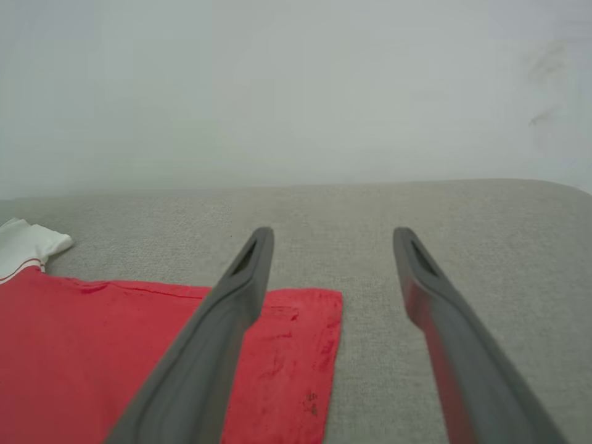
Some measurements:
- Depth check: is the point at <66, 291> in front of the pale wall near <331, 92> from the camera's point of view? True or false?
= True
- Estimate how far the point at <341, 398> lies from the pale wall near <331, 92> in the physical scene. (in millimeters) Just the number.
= 447
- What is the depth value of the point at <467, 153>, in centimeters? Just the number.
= 51.2
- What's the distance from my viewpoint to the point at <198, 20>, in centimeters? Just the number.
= 45.7
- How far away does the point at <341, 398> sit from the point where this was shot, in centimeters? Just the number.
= 18.0
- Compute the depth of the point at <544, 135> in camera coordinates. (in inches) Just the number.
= 18.6
